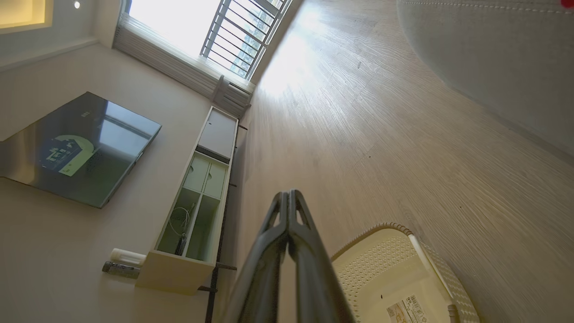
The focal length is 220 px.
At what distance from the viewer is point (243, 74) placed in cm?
367.1

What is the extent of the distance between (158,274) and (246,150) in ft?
4.664

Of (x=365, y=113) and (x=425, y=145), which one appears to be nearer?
(x=425, y=145)

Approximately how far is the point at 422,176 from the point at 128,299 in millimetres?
1613

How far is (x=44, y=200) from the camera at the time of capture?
1361mm

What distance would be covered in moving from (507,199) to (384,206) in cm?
27.0

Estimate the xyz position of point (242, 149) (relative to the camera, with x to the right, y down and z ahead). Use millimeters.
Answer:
(-516, -132, 2624)

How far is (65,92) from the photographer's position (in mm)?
2114

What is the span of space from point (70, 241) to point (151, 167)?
0.830 meters

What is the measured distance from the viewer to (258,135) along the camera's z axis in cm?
218.8

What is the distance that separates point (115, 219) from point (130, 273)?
1.384 feet

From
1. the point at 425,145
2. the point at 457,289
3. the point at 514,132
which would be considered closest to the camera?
the point at 457,289

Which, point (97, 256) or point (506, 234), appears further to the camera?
point (97, 256)

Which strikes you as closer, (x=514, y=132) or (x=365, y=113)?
(x=514, y=132)

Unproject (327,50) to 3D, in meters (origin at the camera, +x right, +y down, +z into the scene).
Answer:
(0.275, -0.736, 1.477)

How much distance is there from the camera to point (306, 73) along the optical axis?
1666mm

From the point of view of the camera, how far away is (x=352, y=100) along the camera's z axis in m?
0.978

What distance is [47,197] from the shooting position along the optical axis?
54.60 inches

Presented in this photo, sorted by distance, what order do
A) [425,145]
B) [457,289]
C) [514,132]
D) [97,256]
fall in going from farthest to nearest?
[97,256] > [425,145] > [514,132] > [457,289]

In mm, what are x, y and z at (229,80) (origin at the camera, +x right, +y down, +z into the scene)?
(-857, -1209, 3350)

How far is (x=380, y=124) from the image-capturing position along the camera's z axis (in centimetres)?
76.4

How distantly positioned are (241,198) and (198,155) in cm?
52.4

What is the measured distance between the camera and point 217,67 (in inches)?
135.57
